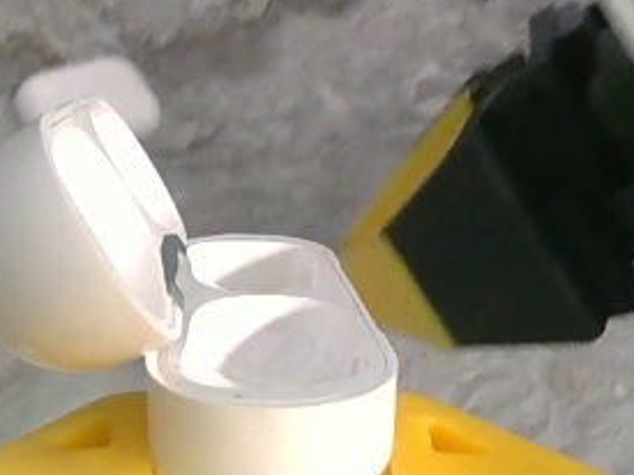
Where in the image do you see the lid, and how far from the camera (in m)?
(51, 240), 0.066 m

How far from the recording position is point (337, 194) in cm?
43.4

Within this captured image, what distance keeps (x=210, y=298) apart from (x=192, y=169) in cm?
32.4

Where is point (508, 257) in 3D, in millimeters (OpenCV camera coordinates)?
(44, 4, 219)

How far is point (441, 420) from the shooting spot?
0.086 m

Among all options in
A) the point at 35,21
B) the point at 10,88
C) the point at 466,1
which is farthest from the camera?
the point at 466,1

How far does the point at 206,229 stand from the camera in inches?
15.30

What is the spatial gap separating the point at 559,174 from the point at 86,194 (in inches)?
6.45

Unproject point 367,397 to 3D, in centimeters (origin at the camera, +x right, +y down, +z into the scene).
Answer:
(0.4, 1.2, 7.2)

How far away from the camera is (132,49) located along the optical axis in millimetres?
435

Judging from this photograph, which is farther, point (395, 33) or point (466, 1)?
point (466, 1)

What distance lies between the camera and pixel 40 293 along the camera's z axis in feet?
0.222

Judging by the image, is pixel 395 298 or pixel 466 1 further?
pixel 466 1

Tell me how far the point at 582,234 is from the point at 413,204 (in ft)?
0.131

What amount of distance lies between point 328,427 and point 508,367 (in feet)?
1.163

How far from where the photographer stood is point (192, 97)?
43.3 centimetres

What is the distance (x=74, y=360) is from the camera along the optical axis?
74 millimetres

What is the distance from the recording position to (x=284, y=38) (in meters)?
0.489
